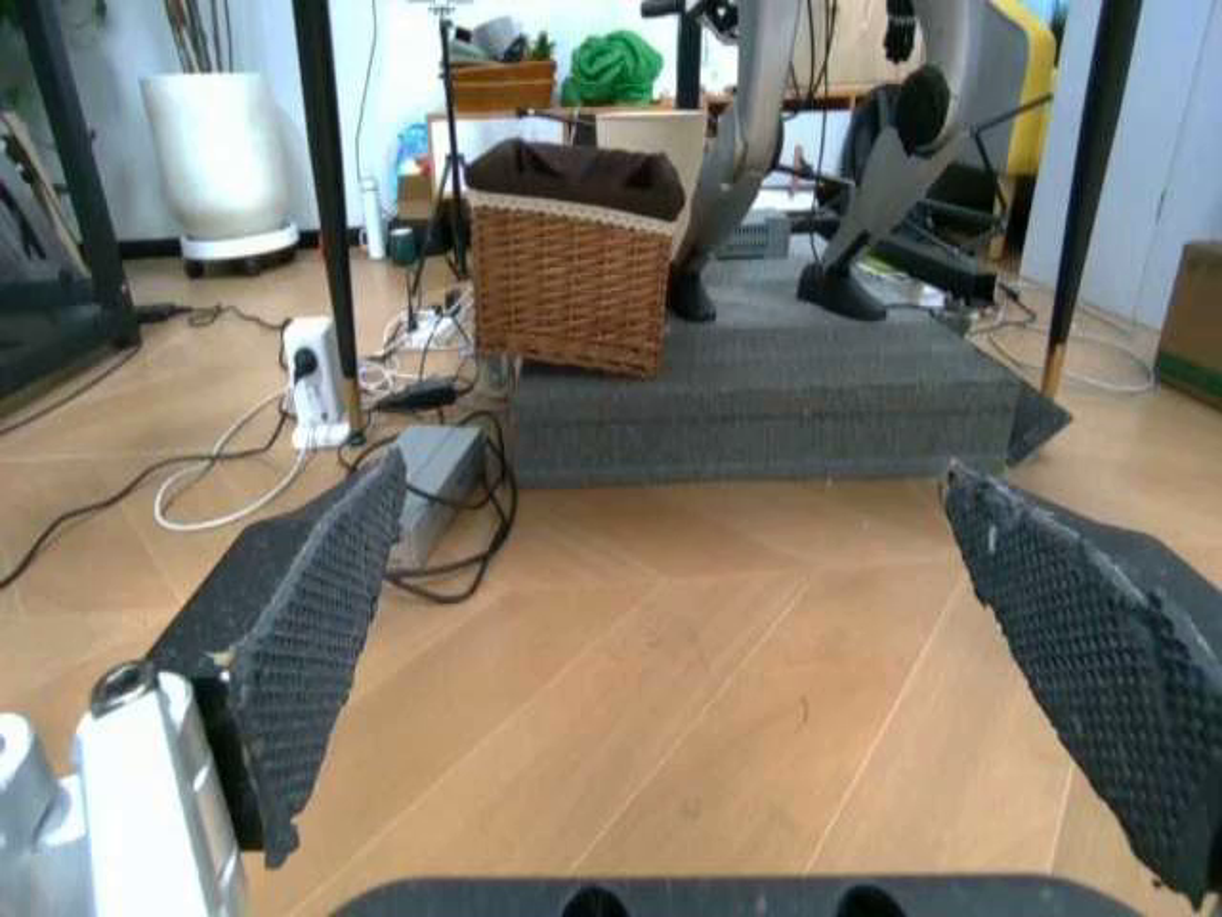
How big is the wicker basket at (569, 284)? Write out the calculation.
Actual size ≈ 28.3 cm
Opposite edges: (475, 273), (665, 296)
Size in the image = √((665 − 475)² + (296 − 273)²) = 191 px
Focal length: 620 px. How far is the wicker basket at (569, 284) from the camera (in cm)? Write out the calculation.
Distance = focal length × actual size / size in the image = 620 × 28.3 / 191 = 91.9 cm
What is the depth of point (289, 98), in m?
2.350
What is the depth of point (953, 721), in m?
0.583
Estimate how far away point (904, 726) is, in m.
0.580
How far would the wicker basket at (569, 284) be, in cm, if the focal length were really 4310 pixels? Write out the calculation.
Distance = focal length × actual size / size in the image = 4310 × 28.3 / 191 = 638.6 cm
